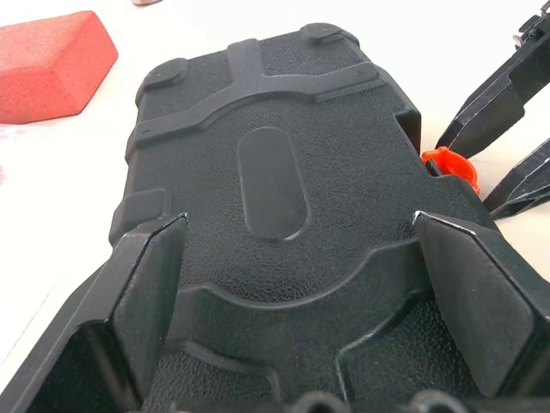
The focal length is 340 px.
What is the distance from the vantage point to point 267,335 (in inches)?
3.68

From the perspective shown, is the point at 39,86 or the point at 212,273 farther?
the point at 39,86

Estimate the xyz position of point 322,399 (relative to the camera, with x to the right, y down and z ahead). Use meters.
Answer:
(0.009, 0.036, 0.063)

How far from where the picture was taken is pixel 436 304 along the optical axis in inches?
3.63

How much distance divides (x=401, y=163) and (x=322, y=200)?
3.3 centimetres

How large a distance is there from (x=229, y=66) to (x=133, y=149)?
0.230ft

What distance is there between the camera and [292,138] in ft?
0.464

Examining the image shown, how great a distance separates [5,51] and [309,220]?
0.317 metres

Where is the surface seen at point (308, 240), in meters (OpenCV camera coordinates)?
(0.011, 0.011, 0.110)

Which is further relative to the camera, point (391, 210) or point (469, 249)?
point (391, 210)

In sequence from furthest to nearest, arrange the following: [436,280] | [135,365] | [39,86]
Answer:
[39,86] > [436,280] > [135,365]

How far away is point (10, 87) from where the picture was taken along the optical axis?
0.289 meters

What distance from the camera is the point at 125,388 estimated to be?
64 millimetres

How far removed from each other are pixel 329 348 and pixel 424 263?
1.45 inches

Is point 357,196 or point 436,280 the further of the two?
point 357,196

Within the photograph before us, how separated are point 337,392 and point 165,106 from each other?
15.2cm

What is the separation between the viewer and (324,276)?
0.102 meters

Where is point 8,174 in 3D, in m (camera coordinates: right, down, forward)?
(-0.198, -0.025, 0.248)

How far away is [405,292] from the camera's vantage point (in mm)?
94

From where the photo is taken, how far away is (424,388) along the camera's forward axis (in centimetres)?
8.2

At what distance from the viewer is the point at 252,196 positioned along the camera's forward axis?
0.413 feet

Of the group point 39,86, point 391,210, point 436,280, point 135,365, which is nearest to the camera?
point 135,365

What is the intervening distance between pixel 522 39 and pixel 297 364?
167 mm
